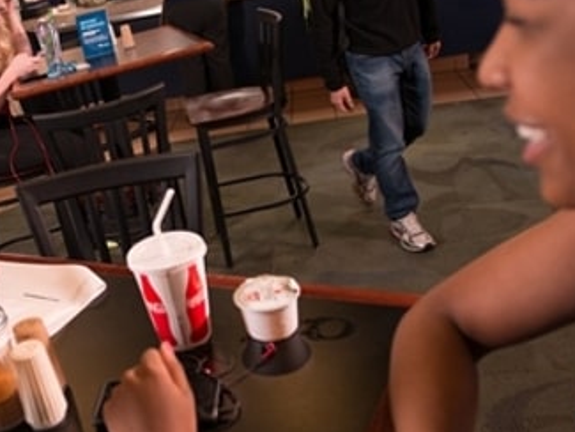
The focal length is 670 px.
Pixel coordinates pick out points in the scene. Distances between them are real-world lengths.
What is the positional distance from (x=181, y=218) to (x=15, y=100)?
1.76 meters

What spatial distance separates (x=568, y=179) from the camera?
2.03 feet

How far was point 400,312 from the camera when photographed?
45.4 inches

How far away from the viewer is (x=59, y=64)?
10.9 feet

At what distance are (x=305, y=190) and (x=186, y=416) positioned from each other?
8.67 ft

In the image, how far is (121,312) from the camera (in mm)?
1235

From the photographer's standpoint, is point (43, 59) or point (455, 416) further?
point (43, 59)

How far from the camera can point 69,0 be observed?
656 centimetres

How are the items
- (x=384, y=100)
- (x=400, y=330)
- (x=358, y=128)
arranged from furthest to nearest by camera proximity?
(x=358, y=128), (x=384, y=100), (x=400, y=330)

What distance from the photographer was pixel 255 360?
3.48 feet

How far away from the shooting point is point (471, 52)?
5.16 meters

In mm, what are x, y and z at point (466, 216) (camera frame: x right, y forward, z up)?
(792, 3383, -3)

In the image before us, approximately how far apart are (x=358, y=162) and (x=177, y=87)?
2275mm

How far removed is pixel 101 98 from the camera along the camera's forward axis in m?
3.66

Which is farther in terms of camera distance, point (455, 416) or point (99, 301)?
point (99, 301)

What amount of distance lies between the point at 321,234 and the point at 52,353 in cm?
243

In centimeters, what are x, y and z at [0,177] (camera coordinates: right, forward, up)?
(-138, 301, 18)

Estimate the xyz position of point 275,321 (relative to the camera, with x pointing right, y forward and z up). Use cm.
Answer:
(-3, 107, -16)

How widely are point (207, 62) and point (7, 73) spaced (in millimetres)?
1666

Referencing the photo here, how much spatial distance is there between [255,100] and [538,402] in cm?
177

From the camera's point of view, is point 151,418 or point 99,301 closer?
point 151,418

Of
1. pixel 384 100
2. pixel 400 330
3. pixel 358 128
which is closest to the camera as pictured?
pixel 400 330

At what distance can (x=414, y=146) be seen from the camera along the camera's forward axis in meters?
4.19
